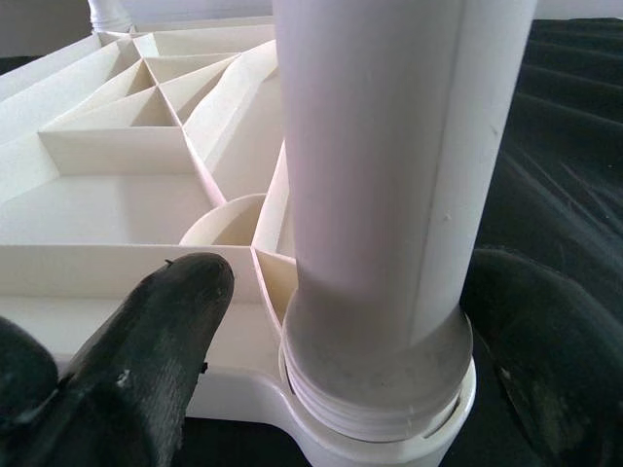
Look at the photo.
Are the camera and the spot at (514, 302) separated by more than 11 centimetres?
no
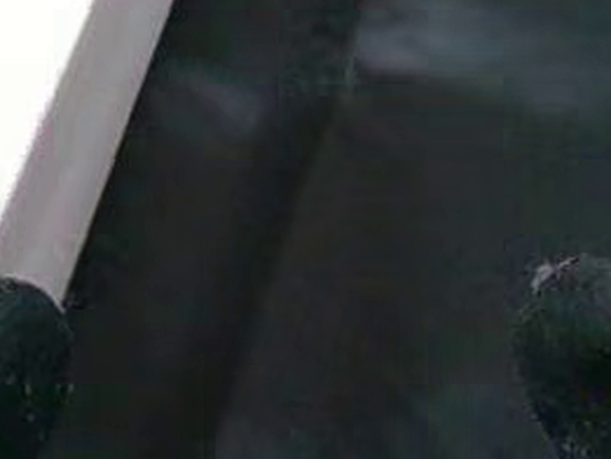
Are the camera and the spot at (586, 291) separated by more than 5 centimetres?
yes
